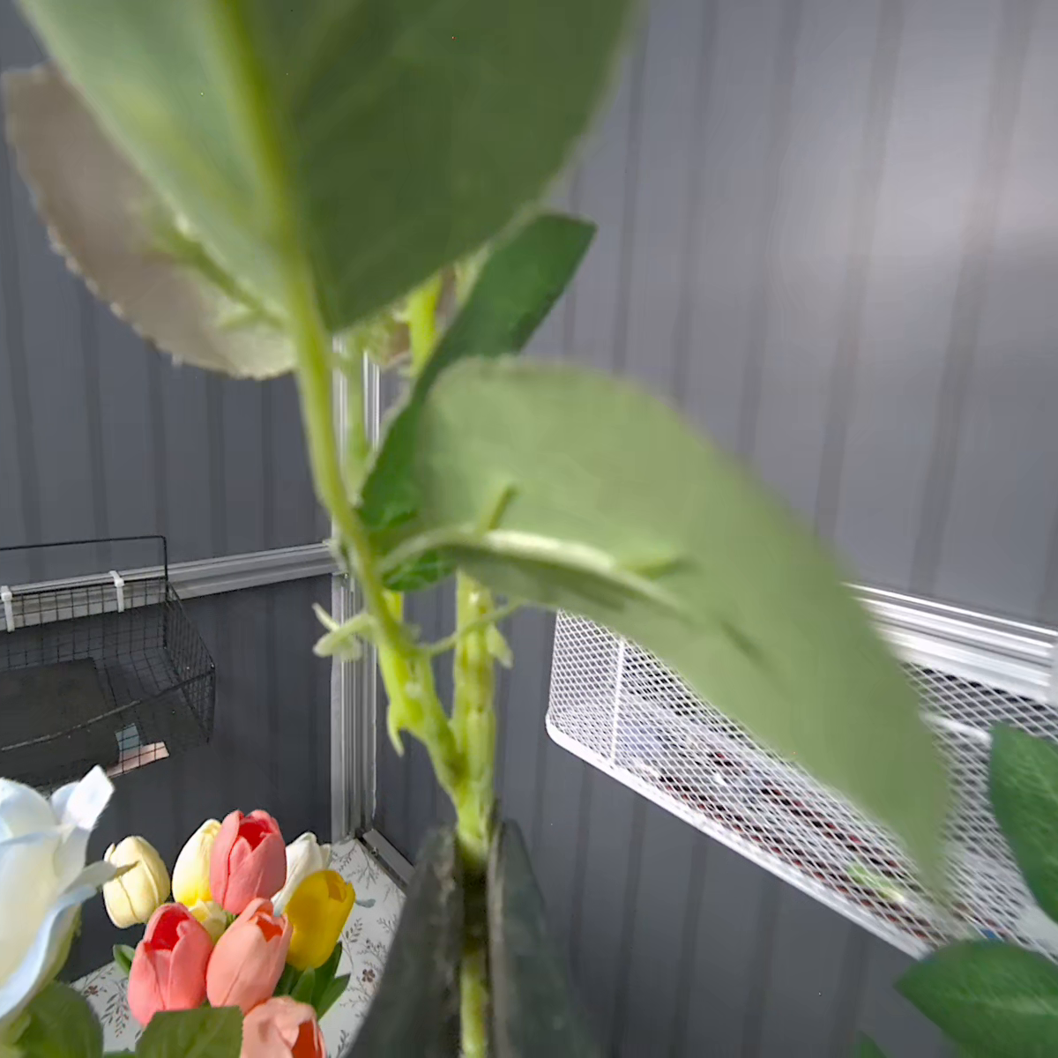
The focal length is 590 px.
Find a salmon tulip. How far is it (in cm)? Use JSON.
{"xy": [170, 960], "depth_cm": 26.3}
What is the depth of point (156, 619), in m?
0.638
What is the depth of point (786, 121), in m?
0.380
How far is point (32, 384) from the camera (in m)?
0.546
